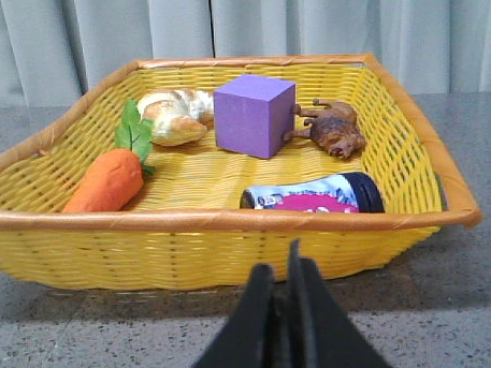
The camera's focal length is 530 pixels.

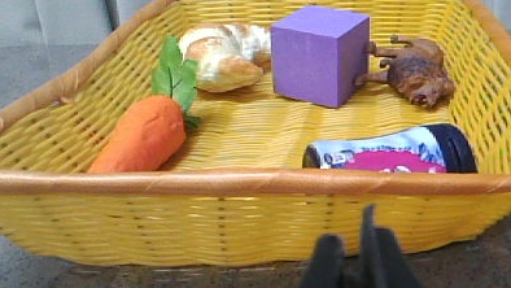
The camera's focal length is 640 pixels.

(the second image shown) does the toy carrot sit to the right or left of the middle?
left
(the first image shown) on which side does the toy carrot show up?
left
